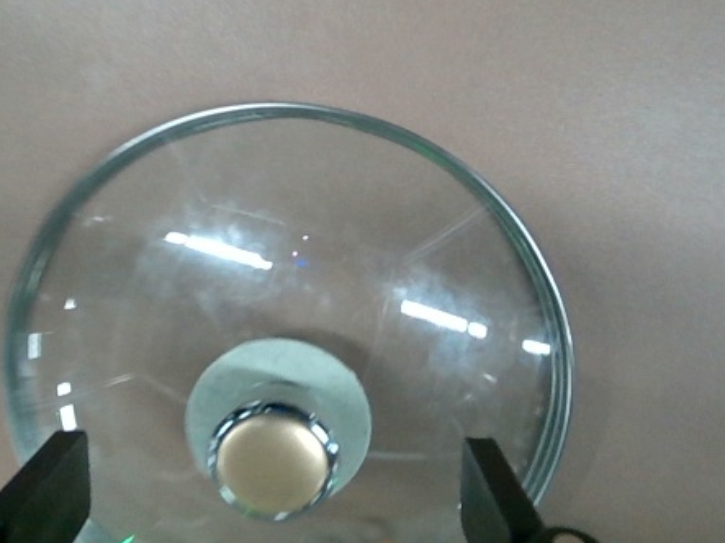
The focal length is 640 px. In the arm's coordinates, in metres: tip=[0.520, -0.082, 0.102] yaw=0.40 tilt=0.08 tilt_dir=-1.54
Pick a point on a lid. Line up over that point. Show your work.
Lid: at (280, 305)
Where the gripper would land: (292, 373)
Offset right in the image ~ -0.007 m
Offset up in the image ~ 0.014 m
Image right, in the arm's axes = (cos(yaw), sin(yaw)) = (cos(0.40), sin(0.40)) = (0.921, 0.389)
Image up, in the arm's axes = (-sin(yaw), cos(yaw)) = (-0.389, 0.921)
Move = offset right * image right + offset up * image up = -0.007 * (0.921, 0.389) + 0.014 * (-0.389, 0.921) = (-0.012, 0.010) m
Goal = tip + move = (0.520, -0.082) + (-0.012, 0.010) = (0.508, -0.072) m
Length of the move = sqrt((-0.012)**2 + 0.010**2) = 0.016 m
Lined up already (within 0.02 m)? 0.016 < 0.02, so yes
